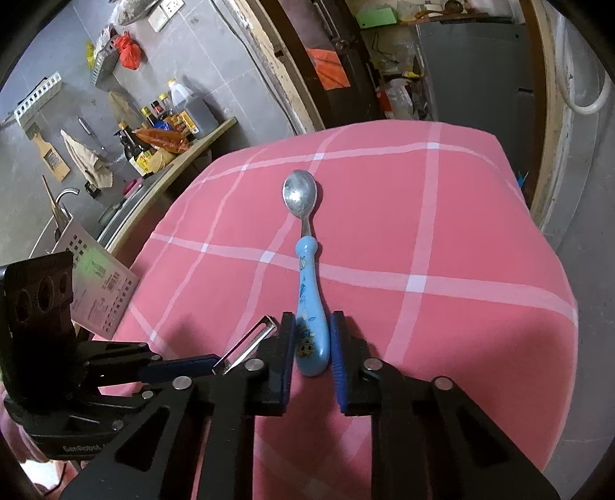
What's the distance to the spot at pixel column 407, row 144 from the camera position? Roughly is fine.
15cm.

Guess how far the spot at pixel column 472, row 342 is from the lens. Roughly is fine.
8cm.

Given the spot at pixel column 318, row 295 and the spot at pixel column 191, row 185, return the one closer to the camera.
The spot at pixel column 318, row 295.

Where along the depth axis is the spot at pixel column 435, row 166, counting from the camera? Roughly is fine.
13cm.

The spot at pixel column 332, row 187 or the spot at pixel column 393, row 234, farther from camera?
The spot at pixel column 332, row 187.

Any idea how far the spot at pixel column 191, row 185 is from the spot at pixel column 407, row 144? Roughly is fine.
35cm.

